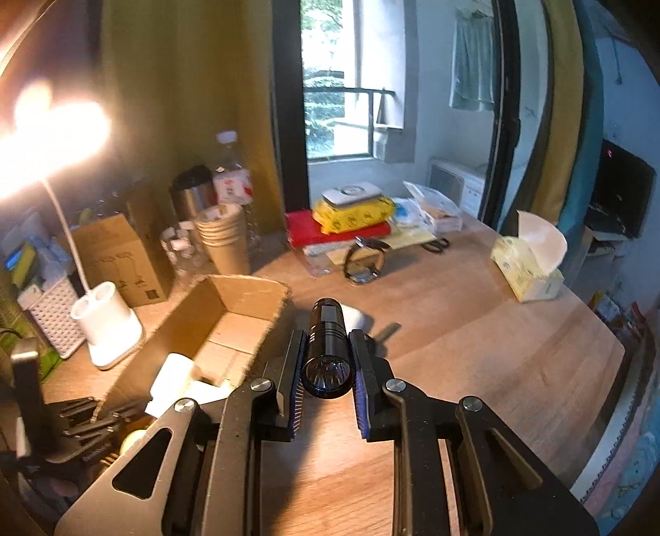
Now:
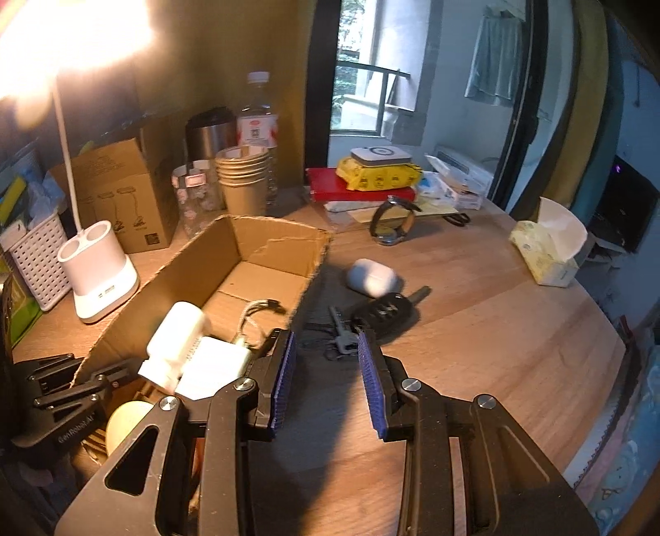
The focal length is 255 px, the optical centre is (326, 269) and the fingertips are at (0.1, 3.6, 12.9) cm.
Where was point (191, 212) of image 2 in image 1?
[181, 270]
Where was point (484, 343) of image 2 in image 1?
[451, 373]
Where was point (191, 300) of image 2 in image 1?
[183, 351]
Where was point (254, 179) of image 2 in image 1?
[232, 239]
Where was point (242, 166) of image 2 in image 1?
[220, 228]
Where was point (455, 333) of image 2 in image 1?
[421, 366]
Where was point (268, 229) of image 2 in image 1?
[242, 285]
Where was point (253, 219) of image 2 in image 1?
[229, 278]
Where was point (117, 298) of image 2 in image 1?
[126, 348]
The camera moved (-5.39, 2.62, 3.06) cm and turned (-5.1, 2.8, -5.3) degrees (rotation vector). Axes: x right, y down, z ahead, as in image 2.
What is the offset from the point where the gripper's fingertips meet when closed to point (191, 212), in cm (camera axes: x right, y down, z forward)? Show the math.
In image 1: (181, 270)
Lens distortion: too large to triangulate
Estimated depth ≈ 29.6 cm
Right of the camera ≈ -17.8 cm
Down from the camera ≈ -7.6 cm
From the fingertips = (right, down, depth) − fingertips = (-17.8, -7.6, 29.6) − (0.1, 3.6, 12.9) = (-17.9, -11.2, 16.7) cm
Would the fingertips close on that exact spot? no
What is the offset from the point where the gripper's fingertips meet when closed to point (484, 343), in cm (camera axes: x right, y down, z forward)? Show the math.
In image 1: (451, 373)
Lens distortion: too large to triangulate
Estimated depth ≈ 23.3 cm
Right of the camera ≈ 17.3 cm
Down from the camera ≈ 8.1 cm
From the fingertips = (right, down, depth) − fingertips = (17.3, 8.1, 23.3) − (0.1, 3.6, 12.9) = (17.2, 4.5, 10.4) cm
Would the fingertips close on that exact spot? no
